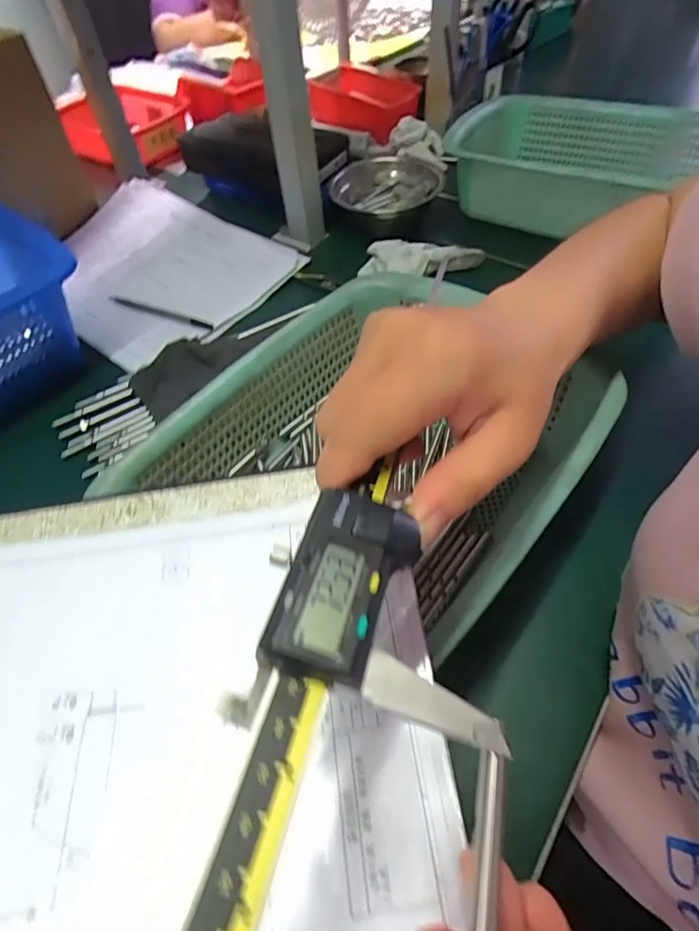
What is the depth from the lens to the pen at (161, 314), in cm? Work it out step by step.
Edges: (109, 297), (213, 327)
True span parallel to the image plane ≈ 11.1 cm
Span in pixels = sqrt((213 - 109)^2 + (327 - 297)^2) = 108 px
Focal length ≈ 500 px
Depth = focal length * true span / span in pixels = 500 * 11.1 / 108 = 51.4 cm
